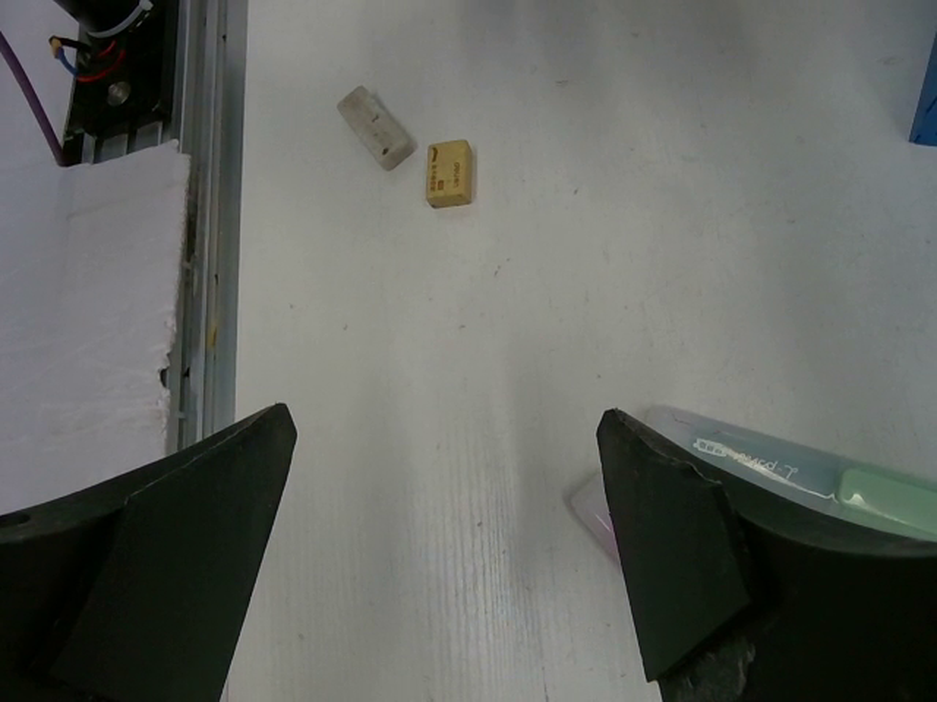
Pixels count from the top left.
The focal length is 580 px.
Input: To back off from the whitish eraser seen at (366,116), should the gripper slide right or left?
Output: Right
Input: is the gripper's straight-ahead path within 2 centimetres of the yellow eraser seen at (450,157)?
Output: No
